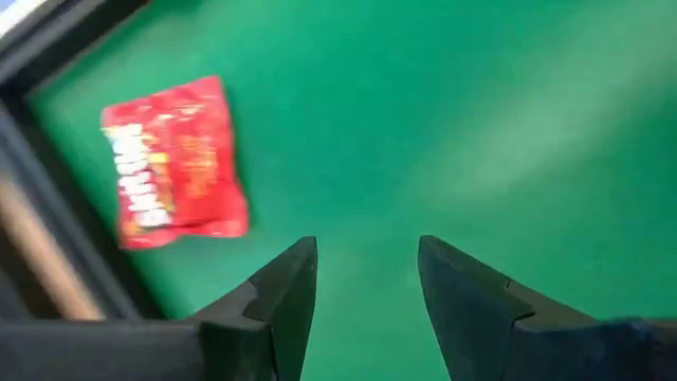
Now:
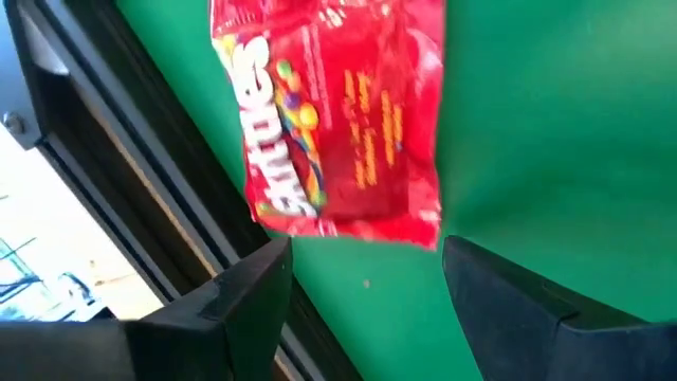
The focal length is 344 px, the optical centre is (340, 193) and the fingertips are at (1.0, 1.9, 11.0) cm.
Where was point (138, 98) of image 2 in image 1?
[48, 165]
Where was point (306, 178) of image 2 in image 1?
[162, 192]
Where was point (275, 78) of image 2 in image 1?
[143, 140]
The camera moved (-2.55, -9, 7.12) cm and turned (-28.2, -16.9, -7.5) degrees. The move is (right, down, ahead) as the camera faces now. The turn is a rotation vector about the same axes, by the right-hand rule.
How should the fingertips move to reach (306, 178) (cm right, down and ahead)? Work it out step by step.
In image 1: (162, 192)
Lens distortion: small
With the camera's turn undone = (162, 192) rotated by (28.2, 16.9, 7.5) degrees = (275, -2)
Parallax in y = -2 - 178 = -180 px
Pixels from centre = -2 - 193 = -195 px
Depth = (focal length * move down - pixels from centre * move ahead) / parallax = (344 * (-9) - (-195) * 7.12) / (-180) = (-3096 - (-1388.4)) / (-180) = -1707.6 / (-180) = 9.5 cm
Right of the camera = (x - centre x) * depth / focal length = (306 - 340) * 9.5 / 344 = -0.9 cm
Down from the camera = (y - centre y) * depth / focal length = (178 - 193) * 9.5 / 344 = -0.4 cm
Offset = (right, down, depth) - fingertips = (-0.9, -0.4, 9.5) - (1.0, 1.9, 11.0) = (-1.9, -2.3, -1.5) cm
Between the fingers? no
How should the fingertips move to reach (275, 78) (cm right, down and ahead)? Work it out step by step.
In image 1: (143, 140)
Lens distortion: small
With the camera's turn undone = (143, 140) rotated by (28.2, 16.9, 7.5) degrees = (254, -69)
Parallax in y = -69 - 78 = -147 px
Pixels from centre = -69 - 193 = -262 px
Depth = (focal length * move down - pixels from centre * move ahead) / parallax = (344 * (-9) - (-262) * 7.12) / (-147) = (-3096 - (-1865.44)) / (-147) = -1230.56 / (-147) = 8.4 cm
Right of the camera = (x - centre x) * depth / focal length = (275 - 340) * 8.4 / 344 = -1.6 cm
Down from the camera = (y - centre y) * depth / focal length = (78 - 193) * 8.4 / 344 = -2.8 cm
Offset = (right, down, depth) - fingertips = (-1.6, -2.8, 8.4) - (1.0, 1.9, 11.0) = (-2.6, -4.7, -2.6) cm
Between the fingers? no
